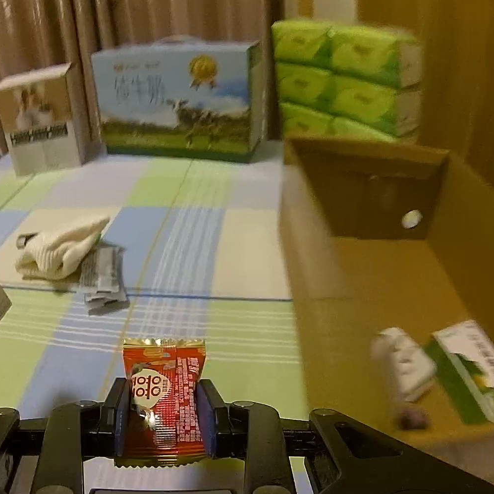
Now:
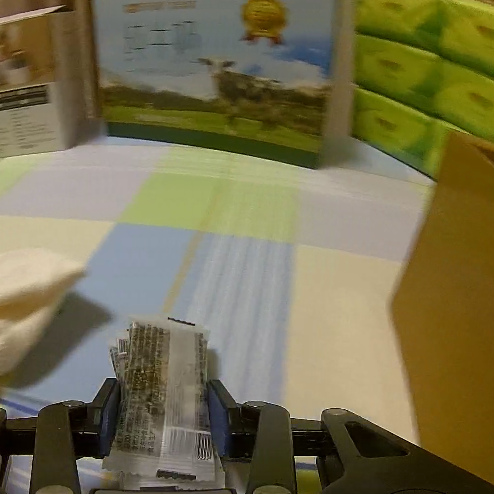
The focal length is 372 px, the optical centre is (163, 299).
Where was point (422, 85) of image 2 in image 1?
[323, 94]
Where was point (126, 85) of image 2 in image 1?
[119, 120]
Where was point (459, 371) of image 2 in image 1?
[291, 243]
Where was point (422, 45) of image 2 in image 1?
[320, 66]
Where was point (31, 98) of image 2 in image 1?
[55, 132]
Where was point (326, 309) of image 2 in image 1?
[240, 237]
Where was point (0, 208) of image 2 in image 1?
[46, 205]
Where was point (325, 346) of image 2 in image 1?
[237, 252]
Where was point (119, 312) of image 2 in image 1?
[129, 247]
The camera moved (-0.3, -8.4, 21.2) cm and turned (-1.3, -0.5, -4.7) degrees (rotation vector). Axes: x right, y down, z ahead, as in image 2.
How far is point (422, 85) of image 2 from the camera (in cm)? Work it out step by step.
Match in image 1: (323, 94)
Lens distortion: too large to triangulate
Depth ≈ 31.6 cm
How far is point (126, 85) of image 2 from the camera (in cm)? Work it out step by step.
Match in image 1: (119, 120)
Lens distortion: too large to triangulate
Depth ≈ 39.8 cm
